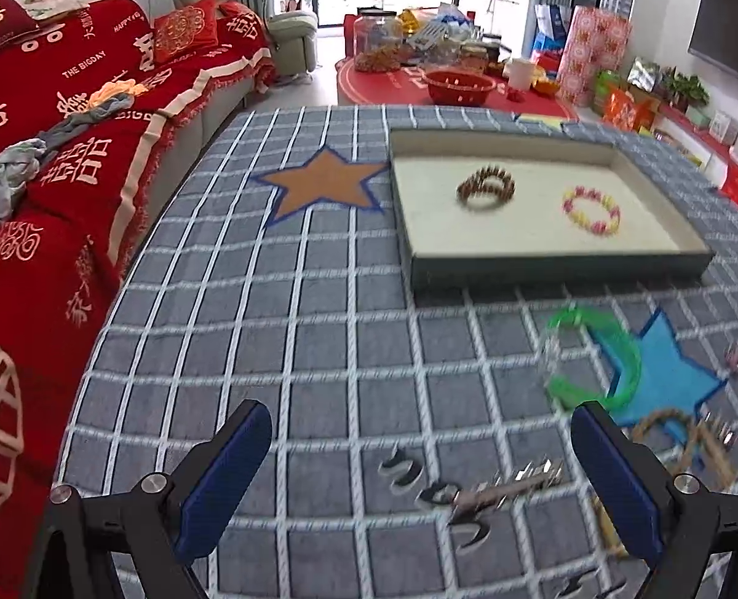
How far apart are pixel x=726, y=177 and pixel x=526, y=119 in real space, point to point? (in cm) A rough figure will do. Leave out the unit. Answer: 169
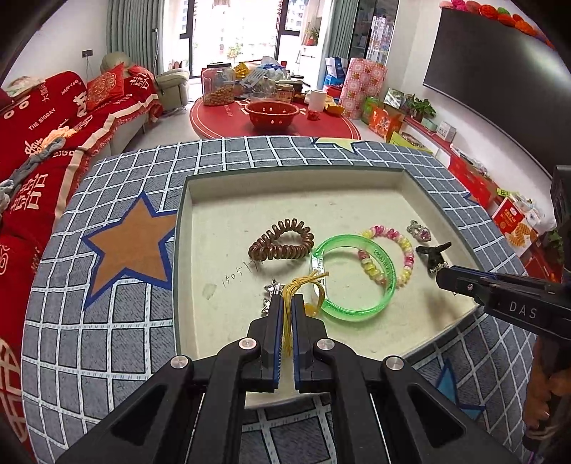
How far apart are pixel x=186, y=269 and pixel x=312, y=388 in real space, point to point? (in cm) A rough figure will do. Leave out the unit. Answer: 14
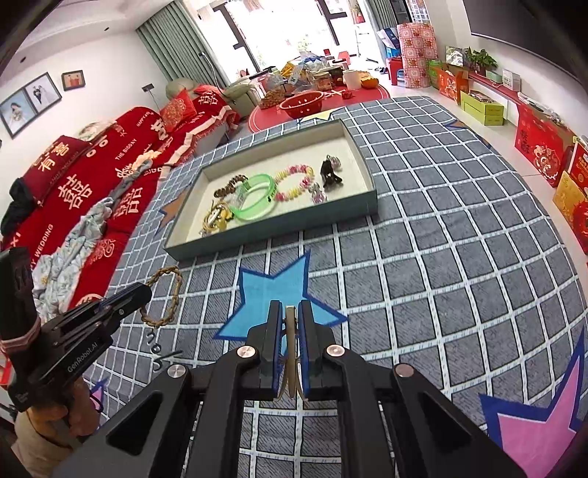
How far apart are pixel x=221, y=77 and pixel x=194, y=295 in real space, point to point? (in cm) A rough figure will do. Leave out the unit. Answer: 350
